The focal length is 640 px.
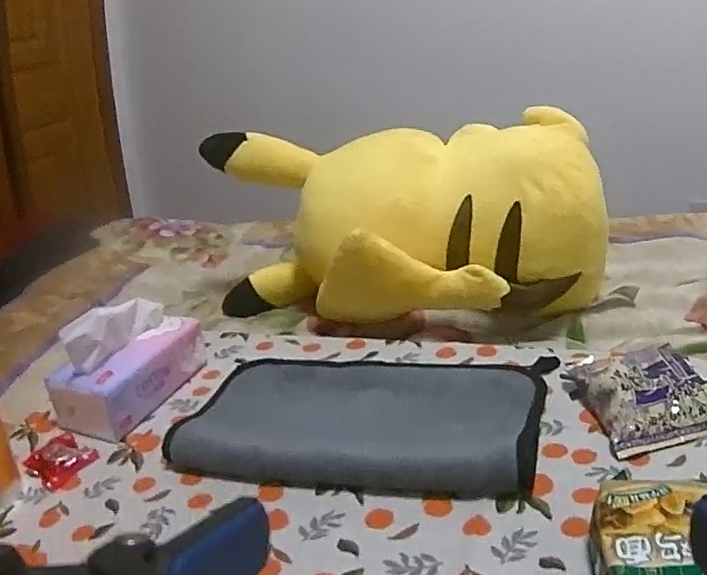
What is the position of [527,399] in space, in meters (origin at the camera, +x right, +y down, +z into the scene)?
(0.147, 0.095, 0.527)

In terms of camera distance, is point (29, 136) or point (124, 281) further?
point (29, 136)

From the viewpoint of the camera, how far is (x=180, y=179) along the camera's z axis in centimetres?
210.2

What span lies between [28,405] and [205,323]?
0.28 m

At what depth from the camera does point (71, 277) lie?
967 mm

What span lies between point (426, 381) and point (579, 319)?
251mm

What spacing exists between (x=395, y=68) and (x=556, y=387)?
138.3 cm

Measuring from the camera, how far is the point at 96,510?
0.47 metres

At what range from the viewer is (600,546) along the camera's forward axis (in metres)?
0.33

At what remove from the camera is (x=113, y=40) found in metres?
1.99

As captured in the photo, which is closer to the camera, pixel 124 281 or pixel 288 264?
pixel 288 264

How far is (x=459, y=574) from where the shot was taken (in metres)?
0.37

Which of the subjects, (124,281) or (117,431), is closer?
(117,431)

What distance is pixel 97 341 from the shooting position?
22.22 inches

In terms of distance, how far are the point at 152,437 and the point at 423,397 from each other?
253 mm

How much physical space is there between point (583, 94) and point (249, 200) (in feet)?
3.53

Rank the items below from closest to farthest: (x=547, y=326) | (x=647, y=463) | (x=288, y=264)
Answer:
(x=647, y=463) < (x=547, y=326) < (x=288, y=264)

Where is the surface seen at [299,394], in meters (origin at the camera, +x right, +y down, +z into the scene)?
(-0.050, 0.097, 0.583)

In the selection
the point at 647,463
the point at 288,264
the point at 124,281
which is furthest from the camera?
the point at 124,281

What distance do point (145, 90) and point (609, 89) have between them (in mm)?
1465

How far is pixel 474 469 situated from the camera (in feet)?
1.42

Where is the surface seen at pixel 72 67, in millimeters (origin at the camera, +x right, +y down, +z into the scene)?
(-923, -703, 1824)

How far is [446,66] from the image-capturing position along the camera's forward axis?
66.66 inches
